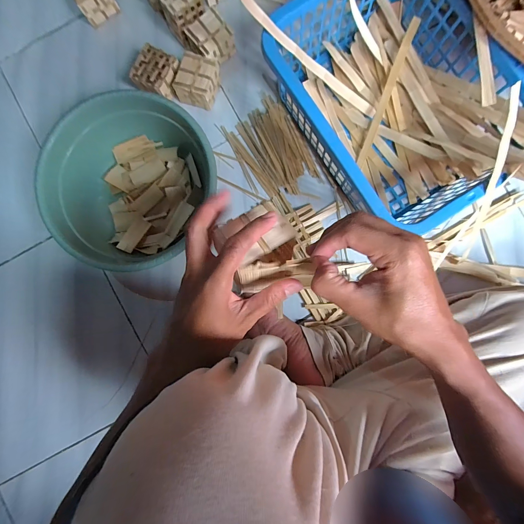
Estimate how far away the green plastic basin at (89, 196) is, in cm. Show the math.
Endpoints: (34, 180), (217, 180)
Physical size: about 33.8 cm
Size in the image = 217 - 34 = 183 px
Focal length: about 270 px
Depth = focal length * physical size / size in the image = 270 * 33.8 / 183 = 49.9 cm
